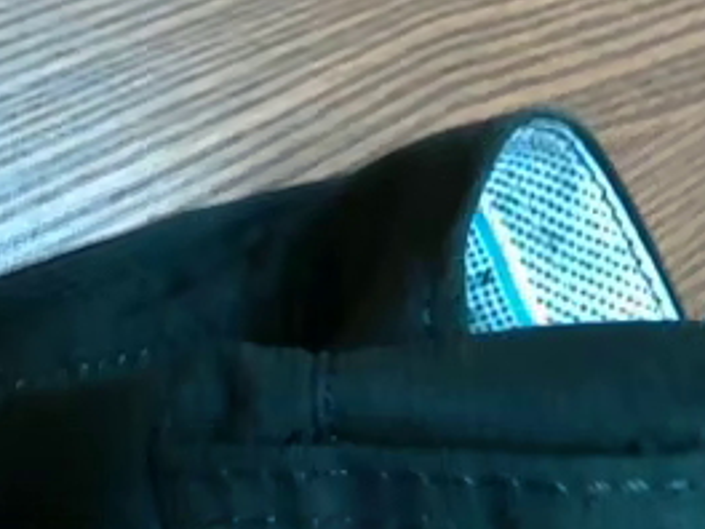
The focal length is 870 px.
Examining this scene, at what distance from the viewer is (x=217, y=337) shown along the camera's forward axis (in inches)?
6.23

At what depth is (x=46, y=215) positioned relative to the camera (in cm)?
14.8

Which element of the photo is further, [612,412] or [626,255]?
[626,255]

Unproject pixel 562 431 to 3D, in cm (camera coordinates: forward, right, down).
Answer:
(10.9, 2.6, 2.1)

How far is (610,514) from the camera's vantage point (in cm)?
11.1

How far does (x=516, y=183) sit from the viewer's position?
0.544 ft

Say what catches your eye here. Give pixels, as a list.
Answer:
- stitched black band [479,487]

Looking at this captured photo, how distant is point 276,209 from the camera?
0.167 m

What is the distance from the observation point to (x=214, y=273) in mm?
159

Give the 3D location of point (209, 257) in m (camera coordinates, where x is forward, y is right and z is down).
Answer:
(0.159, -0.026, -0.001)

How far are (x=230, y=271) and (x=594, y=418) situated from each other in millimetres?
75

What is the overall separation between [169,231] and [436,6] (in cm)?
8.1

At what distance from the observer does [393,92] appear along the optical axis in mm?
184

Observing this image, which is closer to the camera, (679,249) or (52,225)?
(52,225)

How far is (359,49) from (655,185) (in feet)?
0.275

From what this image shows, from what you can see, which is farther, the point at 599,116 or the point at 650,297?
the point at 599,116

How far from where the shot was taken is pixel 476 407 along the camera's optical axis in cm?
10.9

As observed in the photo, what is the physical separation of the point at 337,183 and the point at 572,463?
83mm
